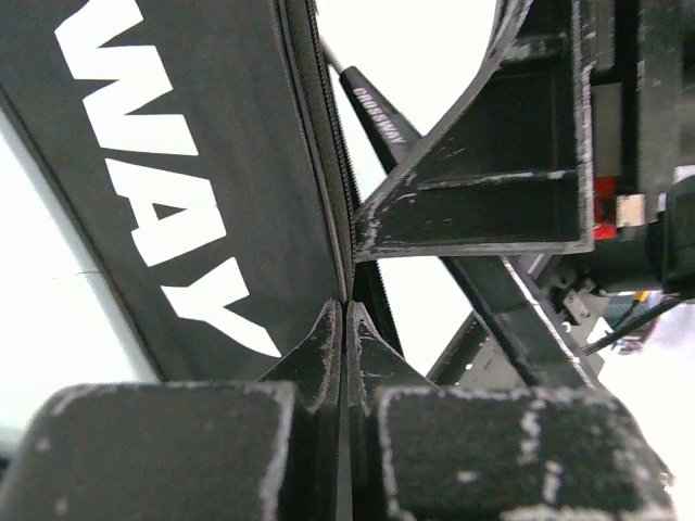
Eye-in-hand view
Need the farther of the surface at (x=122, y=136) and the surface at (x=651, y=297) from the camera.
It would be the surface at (x=651, y=297).
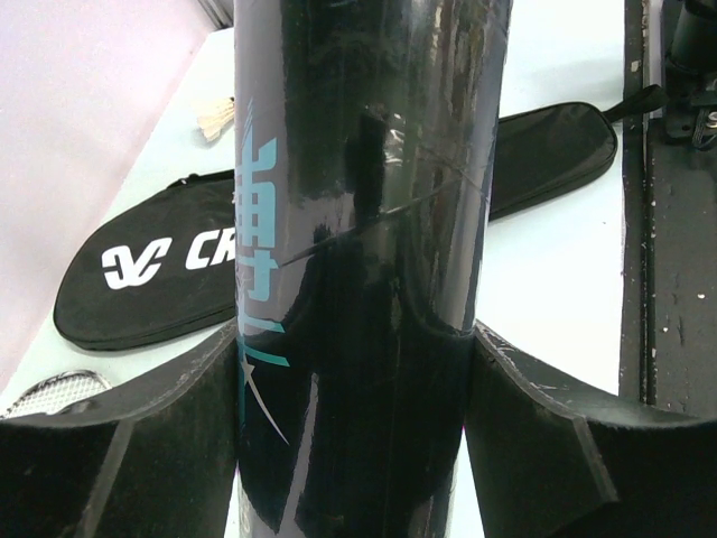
Need the farther of the surface at (x=89, y=287) and the surface at (x=298, y=312) from the camera.
It would be the surface at (x=89, y=287).
